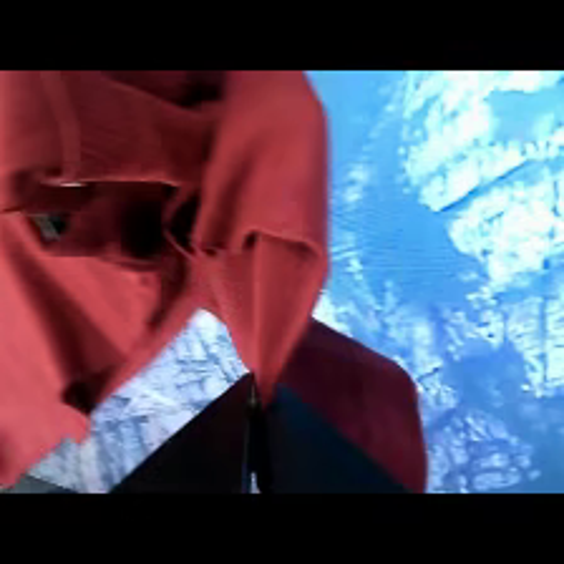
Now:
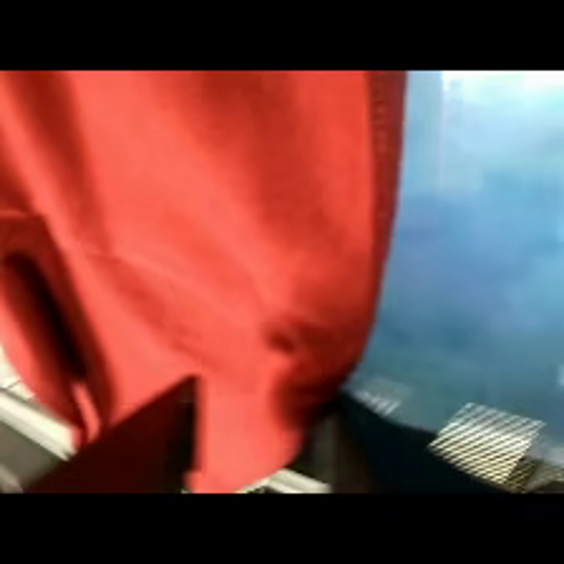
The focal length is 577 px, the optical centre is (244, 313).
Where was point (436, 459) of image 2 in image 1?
on the gripper
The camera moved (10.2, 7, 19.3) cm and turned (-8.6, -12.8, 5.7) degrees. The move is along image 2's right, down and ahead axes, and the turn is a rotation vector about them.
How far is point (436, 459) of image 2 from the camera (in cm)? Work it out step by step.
In image 1: it moves with the camera, so can't triangulate
Depth ≈ 15.3 cm
